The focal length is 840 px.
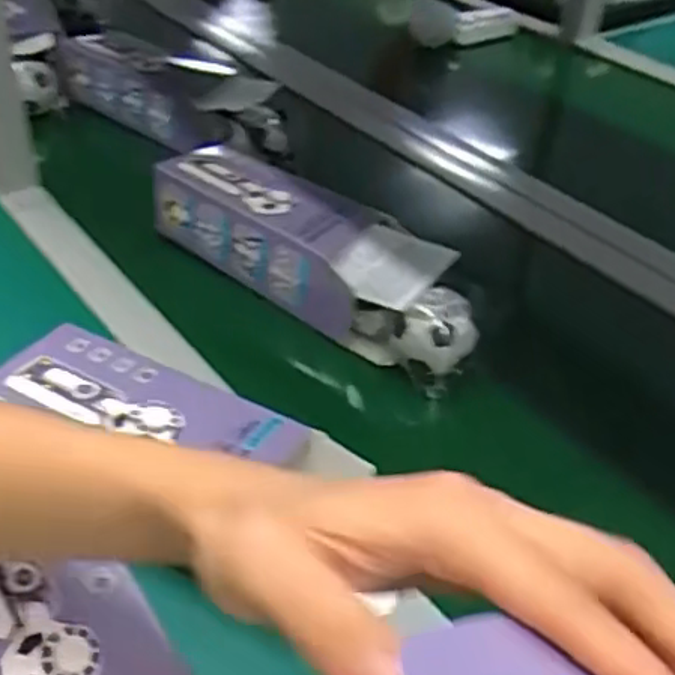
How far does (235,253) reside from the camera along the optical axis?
698 millimetres

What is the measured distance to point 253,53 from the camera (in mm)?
1202

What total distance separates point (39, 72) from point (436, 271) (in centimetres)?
53.2

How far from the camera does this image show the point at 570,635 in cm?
21.6

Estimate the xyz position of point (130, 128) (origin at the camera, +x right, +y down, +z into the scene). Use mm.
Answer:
(-228, -229, 930)

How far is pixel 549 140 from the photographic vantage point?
1.213 metres

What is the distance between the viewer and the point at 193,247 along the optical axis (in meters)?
0.733

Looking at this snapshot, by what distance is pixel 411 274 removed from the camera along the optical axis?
0.629m

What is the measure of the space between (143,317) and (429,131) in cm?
47.6

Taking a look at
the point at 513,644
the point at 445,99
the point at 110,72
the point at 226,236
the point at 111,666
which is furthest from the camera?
the point at 445,99

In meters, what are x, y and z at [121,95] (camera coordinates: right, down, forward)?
(-0.230, -0.256, 0.901)

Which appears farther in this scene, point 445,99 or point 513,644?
point 445,99

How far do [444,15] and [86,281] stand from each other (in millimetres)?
739

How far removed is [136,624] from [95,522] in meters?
0.102

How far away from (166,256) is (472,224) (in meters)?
0.299

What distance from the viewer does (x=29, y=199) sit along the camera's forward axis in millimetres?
811

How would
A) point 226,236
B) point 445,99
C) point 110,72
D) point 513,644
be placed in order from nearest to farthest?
1. point 513,644
2. point 226,236
3. point 110,72
4. point 445,99

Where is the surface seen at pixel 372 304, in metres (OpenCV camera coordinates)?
(0.025, -0.024, 0.624)

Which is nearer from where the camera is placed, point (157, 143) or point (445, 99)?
point (157, 143)

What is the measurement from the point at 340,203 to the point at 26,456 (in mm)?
442

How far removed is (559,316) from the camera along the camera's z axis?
0.745 meters

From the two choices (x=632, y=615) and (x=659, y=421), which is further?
(x=659, y=421)

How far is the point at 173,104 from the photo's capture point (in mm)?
899
